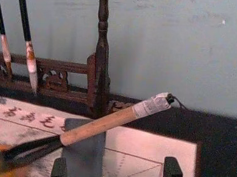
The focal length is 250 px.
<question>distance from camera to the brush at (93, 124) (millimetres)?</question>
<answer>Approx. 235 mm.</answer>
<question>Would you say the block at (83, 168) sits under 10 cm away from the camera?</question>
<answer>No.</answer>
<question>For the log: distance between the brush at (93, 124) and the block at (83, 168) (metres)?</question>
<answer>Approx. 0.05 m.</answer>
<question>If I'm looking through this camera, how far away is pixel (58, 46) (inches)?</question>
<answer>Approx. 18 in.</answer>
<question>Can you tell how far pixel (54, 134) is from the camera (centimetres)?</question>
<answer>Approx. 36 cm.</answer>
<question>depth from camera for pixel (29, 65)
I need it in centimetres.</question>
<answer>Approx. 33 cm.</answer>
